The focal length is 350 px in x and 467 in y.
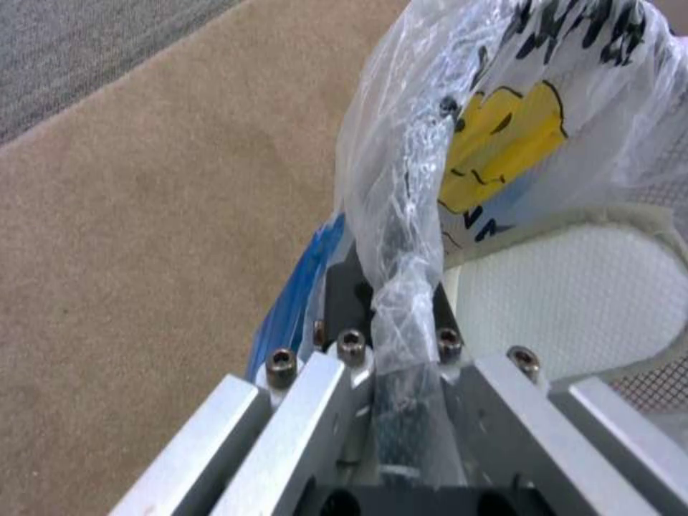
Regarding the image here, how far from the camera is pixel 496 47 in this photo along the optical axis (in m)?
0.119

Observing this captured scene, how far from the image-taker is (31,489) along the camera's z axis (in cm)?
31.3

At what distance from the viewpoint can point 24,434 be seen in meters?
0.322

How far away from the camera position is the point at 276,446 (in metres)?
0.069

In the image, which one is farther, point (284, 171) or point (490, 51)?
point (284, 171)

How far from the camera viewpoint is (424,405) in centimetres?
9.4

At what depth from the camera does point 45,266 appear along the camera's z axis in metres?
0.368

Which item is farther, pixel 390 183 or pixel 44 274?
pixel 44 274

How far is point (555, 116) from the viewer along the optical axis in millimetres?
162

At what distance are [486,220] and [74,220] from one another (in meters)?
0.435

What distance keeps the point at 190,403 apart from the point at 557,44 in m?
0.395

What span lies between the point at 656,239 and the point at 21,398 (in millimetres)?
506

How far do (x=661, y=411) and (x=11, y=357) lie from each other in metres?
0.516

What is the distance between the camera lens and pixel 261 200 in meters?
0.485

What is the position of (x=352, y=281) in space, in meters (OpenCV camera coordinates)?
(0.002, 0.006, 0.122)

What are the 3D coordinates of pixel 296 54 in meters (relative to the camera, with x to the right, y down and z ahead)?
(-0.083, -0.261, 0.588)

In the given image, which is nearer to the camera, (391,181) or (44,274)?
(391,181)
